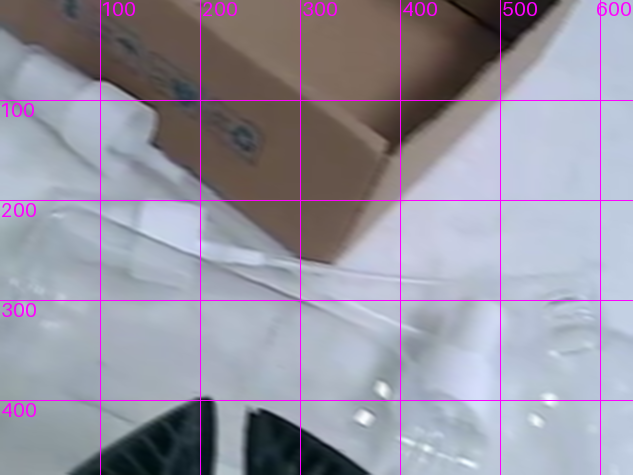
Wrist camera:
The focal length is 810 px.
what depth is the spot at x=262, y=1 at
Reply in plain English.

The distance from the camera to the spot at x=262, y=1 is 303 mm.

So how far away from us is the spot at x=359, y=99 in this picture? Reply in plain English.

The spot at x=359, y=99 appears at a camera distance of 285 mm.

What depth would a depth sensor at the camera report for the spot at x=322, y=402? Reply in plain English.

The spot at x=322, y=402 has a depth from the camera of 214 mm.

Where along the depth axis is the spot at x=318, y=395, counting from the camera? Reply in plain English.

The spot at x=318, y=395 lies at roughly 216 mm from the camera.

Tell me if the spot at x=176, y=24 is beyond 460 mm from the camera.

Nope

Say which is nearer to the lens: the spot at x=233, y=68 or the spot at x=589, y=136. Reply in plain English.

When the spot at x=233, y=68 and the spot at x=589, y=136 are compared by distance to the camera, the closer is the spot at x=233, y=68.

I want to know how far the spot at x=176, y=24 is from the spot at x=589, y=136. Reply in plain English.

The segment joining the spot at x=176, y=24 and the spot at x=589, y=136 has a length of 165 mm.

